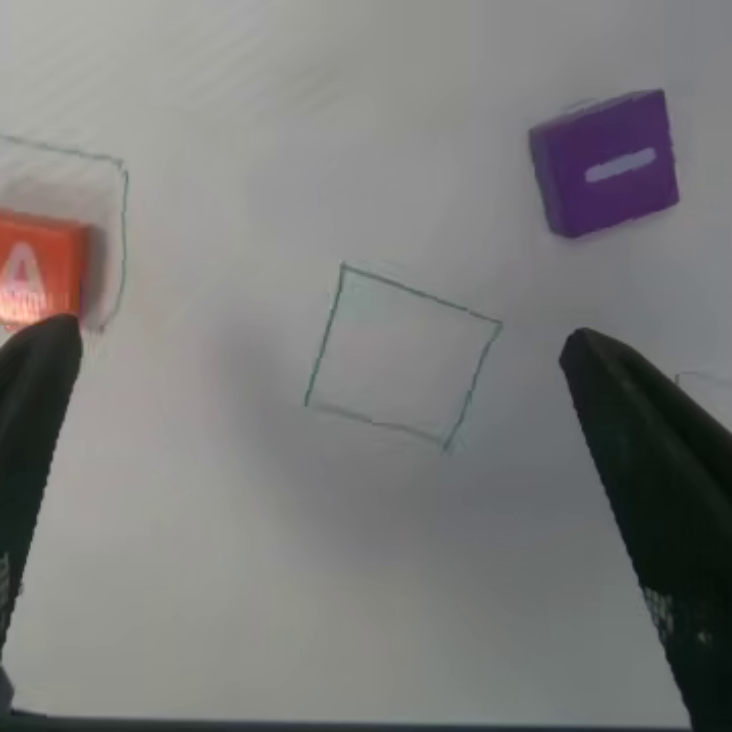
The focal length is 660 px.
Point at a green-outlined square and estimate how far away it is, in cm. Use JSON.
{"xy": [371, 344], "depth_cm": 20.1}
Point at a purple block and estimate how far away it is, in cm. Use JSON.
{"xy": [602, 149], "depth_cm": 16.5}
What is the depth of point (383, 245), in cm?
19.0
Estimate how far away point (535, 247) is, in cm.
19.0
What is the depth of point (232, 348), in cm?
20.2
